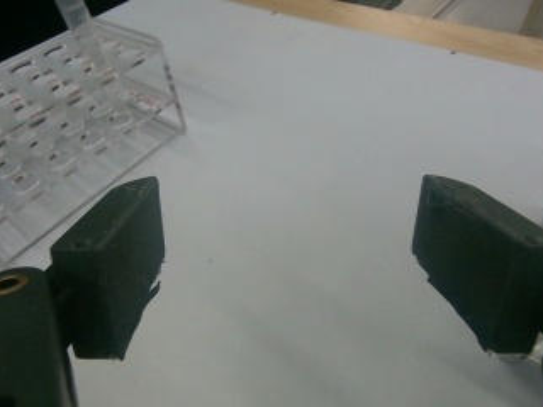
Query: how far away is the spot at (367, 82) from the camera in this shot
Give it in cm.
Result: About 31.0 cm.
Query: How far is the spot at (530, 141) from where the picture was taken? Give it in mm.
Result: Somewhere near 249 mm.
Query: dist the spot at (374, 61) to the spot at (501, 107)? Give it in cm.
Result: ~11.1 cm
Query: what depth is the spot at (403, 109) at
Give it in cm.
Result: About 28.3 cm from the camera.
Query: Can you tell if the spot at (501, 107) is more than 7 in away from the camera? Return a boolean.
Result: true
